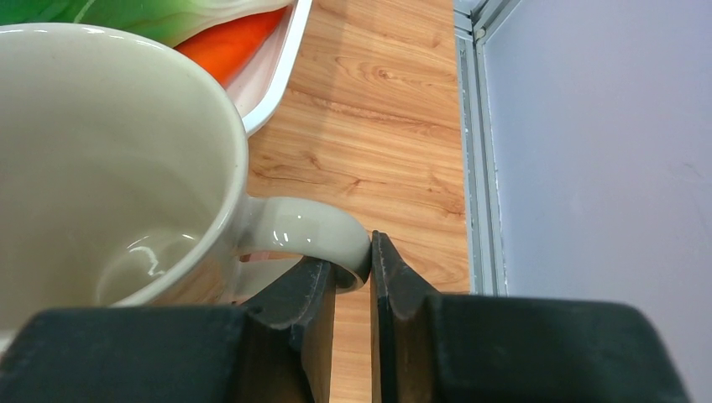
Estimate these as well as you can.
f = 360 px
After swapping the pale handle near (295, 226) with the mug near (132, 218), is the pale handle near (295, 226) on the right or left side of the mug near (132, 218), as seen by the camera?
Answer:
left
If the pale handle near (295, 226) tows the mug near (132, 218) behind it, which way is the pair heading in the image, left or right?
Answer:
right
